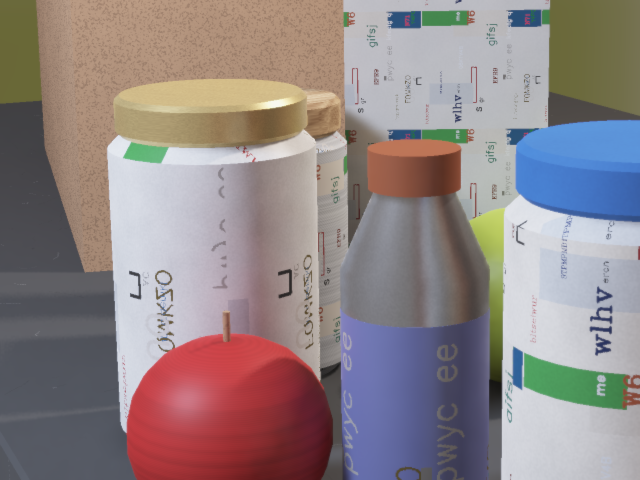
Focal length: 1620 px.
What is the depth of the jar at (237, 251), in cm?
61.1
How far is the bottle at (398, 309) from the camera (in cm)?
52.2
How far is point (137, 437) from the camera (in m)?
0.531
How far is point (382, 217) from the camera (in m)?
0.513
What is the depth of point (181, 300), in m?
0.590
